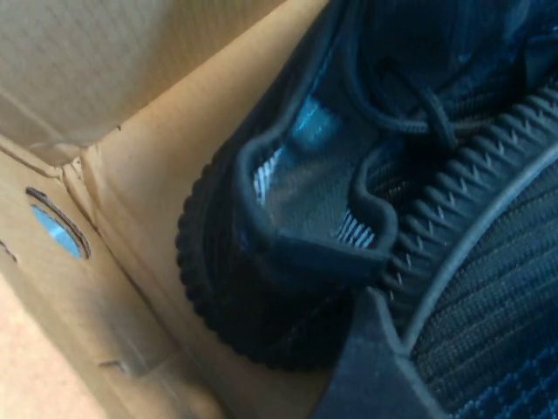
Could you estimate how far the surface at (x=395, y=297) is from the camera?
About 4.6 inches.
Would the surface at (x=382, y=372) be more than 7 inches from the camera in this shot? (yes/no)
No.
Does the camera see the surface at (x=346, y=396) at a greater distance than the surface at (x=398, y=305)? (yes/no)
No.
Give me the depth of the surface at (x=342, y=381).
About 3.0 inches.
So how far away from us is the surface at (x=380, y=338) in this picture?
About 3.5 inches.
